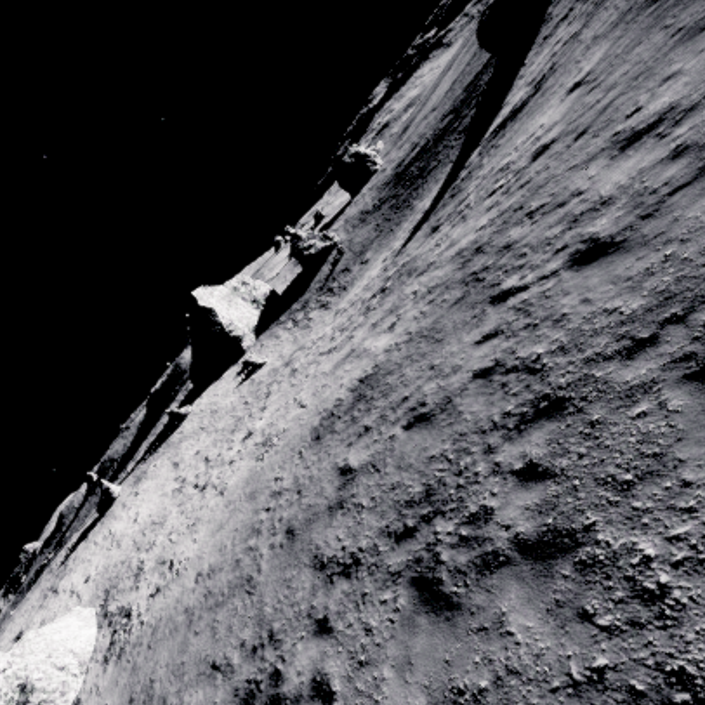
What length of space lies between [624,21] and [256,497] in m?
17.5

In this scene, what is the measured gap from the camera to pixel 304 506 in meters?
12.5

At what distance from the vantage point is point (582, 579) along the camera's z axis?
17.1 feet

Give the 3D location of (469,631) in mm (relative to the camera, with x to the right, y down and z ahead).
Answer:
(1293, 3089, 5909)

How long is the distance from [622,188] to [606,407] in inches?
200

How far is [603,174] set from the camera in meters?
11.1

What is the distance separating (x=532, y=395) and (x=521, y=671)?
12.8 feet

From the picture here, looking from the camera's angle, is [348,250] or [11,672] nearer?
[11,672]

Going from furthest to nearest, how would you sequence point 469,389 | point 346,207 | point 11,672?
point 346,207
point 11,672
point 469,389

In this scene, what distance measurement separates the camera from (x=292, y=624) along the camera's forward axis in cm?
918

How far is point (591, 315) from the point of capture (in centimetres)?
809

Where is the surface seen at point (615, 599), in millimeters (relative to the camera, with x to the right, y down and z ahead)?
(2315, 2193, 4788)

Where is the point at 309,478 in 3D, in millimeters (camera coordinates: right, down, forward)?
(-1072, 3193, 13639)

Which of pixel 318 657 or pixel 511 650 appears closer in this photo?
pixel 511 650

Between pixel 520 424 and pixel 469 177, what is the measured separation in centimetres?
2031

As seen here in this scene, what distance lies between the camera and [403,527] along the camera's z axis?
8.42 meters

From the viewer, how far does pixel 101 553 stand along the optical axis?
1137 inches

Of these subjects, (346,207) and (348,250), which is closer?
(348,250)

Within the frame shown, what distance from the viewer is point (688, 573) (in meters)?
4.44

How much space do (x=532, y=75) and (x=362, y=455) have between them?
2439 centimetres

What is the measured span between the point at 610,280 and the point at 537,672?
5565 millimetres

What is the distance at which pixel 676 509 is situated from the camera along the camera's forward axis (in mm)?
4911

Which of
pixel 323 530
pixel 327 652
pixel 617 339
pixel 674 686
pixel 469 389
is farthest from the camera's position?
pixel 323 530
